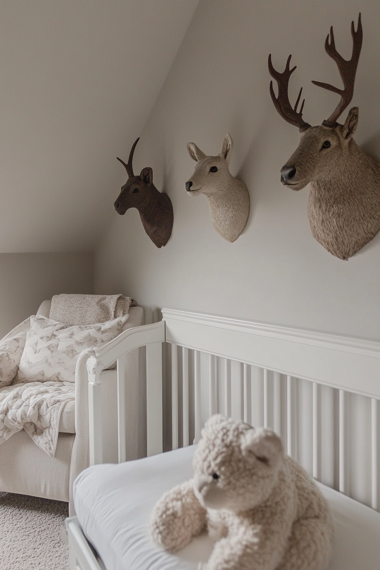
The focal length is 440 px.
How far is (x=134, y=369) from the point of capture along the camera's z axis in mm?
2179

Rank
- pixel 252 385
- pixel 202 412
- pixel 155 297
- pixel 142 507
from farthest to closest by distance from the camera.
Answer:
pixel 155 297 > pixel 202 412 > pixel 252 385 > pixel 142 507

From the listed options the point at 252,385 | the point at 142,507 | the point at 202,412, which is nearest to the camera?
the point at 142,507

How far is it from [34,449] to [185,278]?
105cm

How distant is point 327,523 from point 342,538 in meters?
0.09

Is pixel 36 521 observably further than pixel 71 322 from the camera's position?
No

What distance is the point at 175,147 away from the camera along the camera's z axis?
7.18 feet

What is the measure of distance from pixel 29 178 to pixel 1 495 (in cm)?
171

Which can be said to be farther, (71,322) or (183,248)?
(71,322)

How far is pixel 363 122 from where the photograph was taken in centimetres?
125

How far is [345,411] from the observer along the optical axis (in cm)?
129

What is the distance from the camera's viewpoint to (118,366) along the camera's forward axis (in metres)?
1.79

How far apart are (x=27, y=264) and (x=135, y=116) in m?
1.28

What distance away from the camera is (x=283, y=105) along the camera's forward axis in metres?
1.29

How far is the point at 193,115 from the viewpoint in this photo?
206 cm

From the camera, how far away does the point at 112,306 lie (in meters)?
2.48

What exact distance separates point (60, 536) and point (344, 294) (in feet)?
5.18

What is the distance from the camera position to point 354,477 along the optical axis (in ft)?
4.26

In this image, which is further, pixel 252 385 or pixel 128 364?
pixel 128 364

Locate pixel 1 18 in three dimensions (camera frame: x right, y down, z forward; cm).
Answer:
(-77, -108, 175)

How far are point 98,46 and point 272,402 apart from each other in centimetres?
175

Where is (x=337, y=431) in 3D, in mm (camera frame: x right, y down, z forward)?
(457, 454, 1356)

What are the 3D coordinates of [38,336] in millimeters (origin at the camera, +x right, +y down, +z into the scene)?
(-852, 290, 2445)
